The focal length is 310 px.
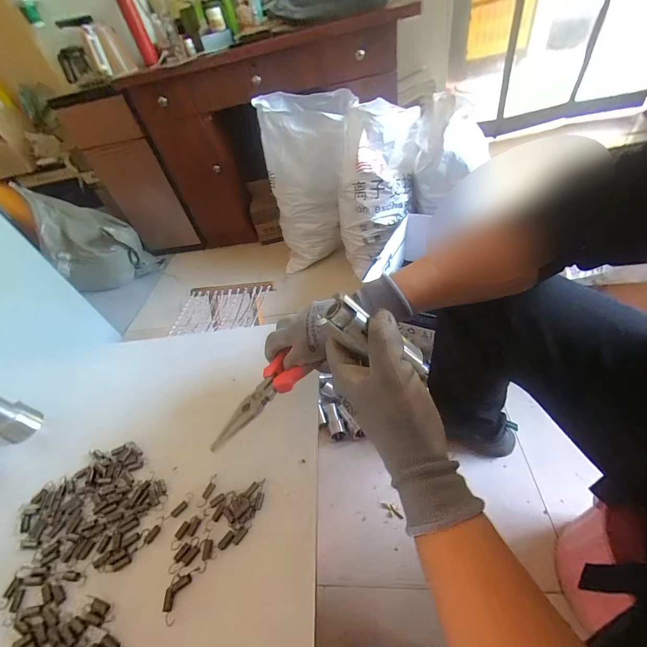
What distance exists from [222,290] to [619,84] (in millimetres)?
1848

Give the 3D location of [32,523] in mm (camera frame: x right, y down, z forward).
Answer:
(-339, 233, 358)

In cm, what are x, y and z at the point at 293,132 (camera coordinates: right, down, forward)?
(-9.4, -61.0, 98.2)

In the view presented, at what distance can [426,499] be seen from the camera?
19.5 centimetres

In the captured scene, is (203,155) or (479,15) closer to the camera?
(203,155)

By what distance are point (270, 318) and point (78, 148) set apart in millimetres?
1024

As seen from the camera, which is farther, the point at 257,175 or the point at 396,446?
the point at 257,175

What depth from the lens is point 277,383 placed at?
342 mm

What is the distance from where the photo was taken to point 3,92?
1.257m

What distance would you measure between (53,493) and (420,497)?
0.443 meters

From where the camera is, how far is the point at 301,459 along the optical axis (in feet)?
1.193

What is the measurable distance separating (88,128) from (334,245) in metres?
1.007

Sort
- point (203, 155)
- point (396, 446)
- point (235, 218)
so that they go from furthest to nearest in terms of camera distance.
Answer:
point (235, 218)
point (203, 155)
point (396, 446)

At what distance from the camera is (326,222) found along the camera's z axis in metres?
1.230

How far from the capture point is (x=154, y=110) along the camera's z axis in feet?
3.387

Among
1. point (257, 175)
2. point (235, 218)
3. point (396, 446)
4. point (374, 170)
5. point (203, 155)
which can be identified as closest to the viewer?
point (396, 446)

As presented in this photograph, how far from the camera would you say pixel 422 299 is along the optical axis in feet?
1.187

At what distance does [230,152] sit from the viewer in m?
1.176

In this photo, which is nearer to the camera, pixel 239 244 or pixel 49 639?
pixel 49 639

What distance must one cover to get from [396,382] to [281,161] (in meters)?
1.053

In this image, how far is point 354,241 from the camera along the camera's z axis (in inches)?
45.14

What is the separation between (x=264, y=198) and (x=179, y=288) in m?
0.633

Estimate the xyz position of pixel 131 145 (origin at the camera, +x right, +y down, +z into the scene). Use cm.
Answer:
(-72.2, -66.9, 115.5)
